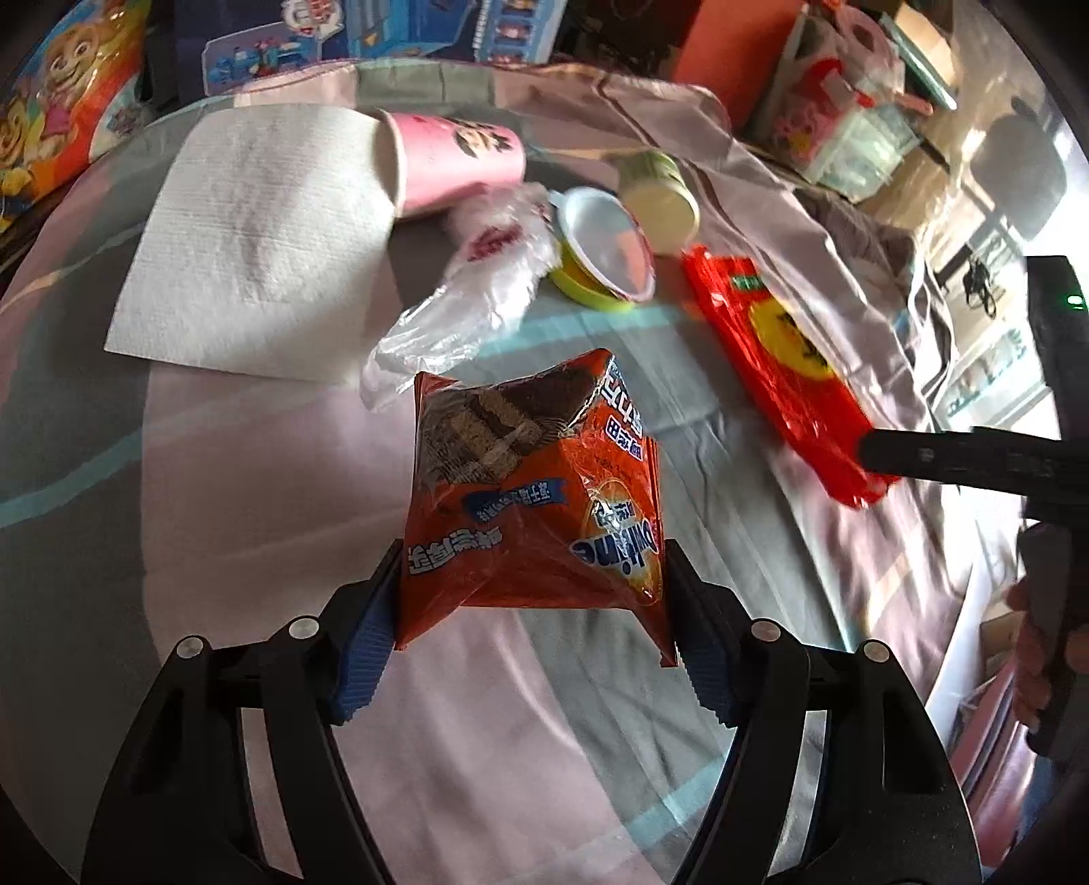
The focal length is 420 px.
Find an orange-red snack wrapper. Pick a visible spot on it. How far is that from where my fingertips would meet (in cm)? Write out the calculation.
Where the fingertips would meet: at (531, 551), depth ≈ 13.1 cm
Orange-red snack wrapper: at (535, 487), depth ≈ 8.7 cm
Forward = object depth − fingertip depth = 8.7 − 13.1 = -4.4 cm
Right of the fingertips ≈ 0.1 cm
Down from the fingertips ≈ -2.6 cm
Distance = √(forward² + right² + down²) = √((-4.4)² + 0.1² + (-2.6)²) = 5.1 cm
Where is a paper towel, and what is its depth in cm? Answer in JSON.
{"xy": [258, 259], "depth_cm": 14.6}
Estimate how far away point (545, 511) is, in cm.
8.5
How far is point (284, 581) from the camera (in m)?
0.118
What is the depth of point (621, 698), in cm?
12.6
